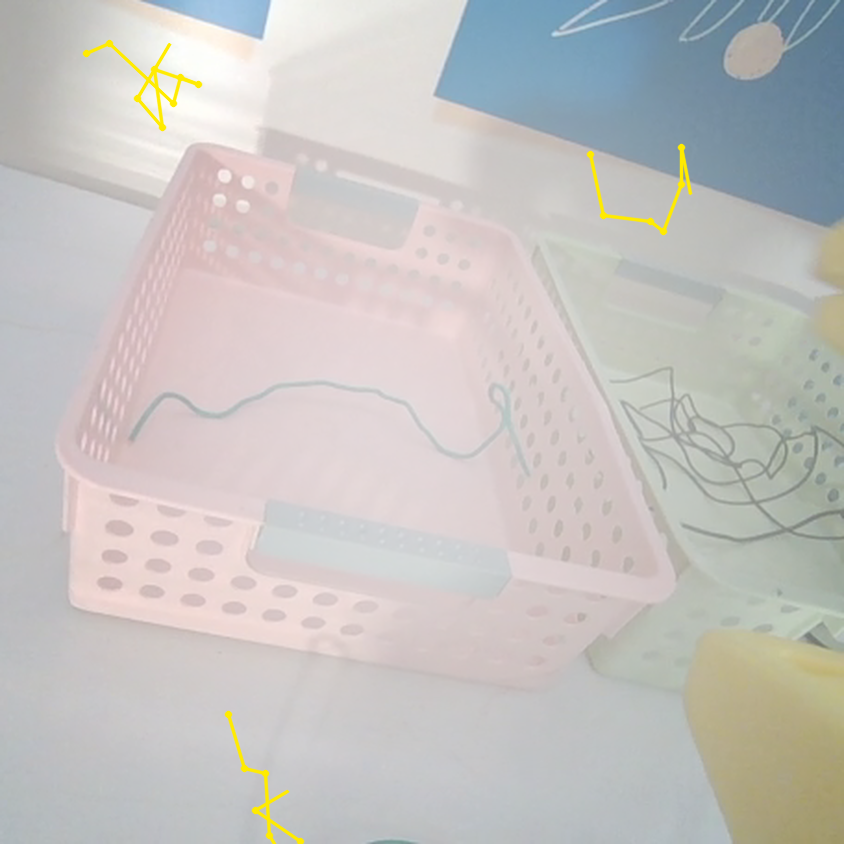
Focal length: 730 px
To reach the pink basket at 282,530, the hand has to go left.
